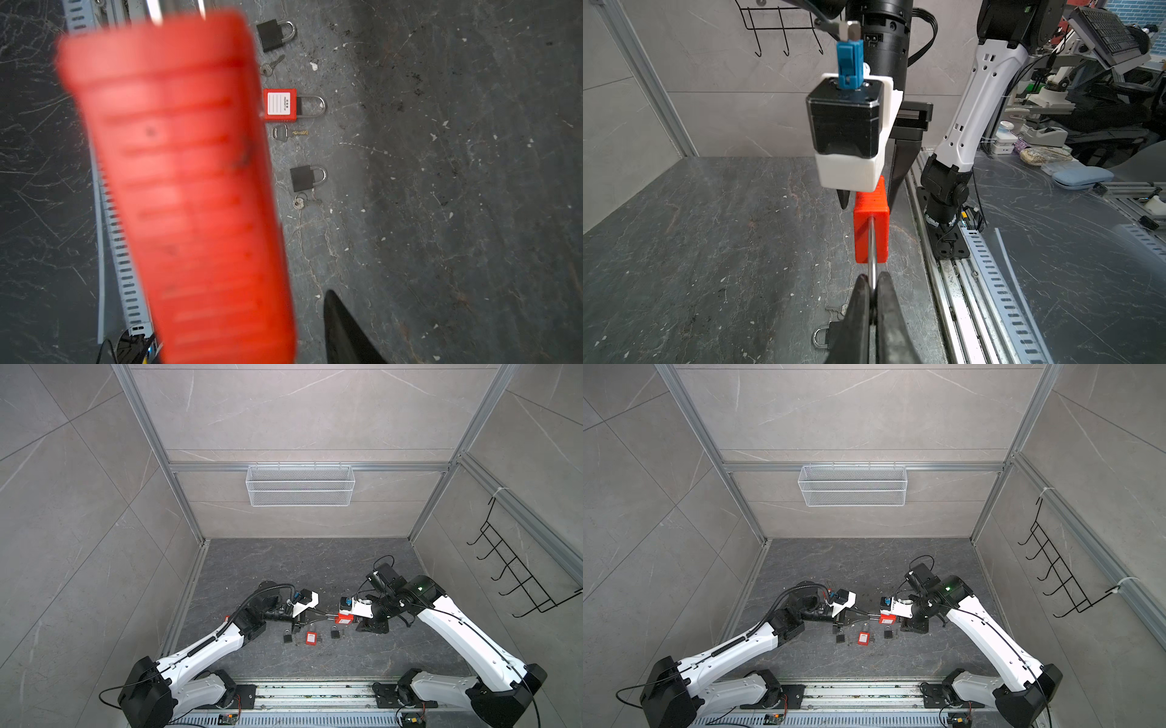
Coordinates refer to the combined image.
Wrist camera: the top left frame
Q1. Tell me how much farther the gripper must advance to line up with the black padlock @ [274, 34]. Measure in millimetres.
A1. 271 mm

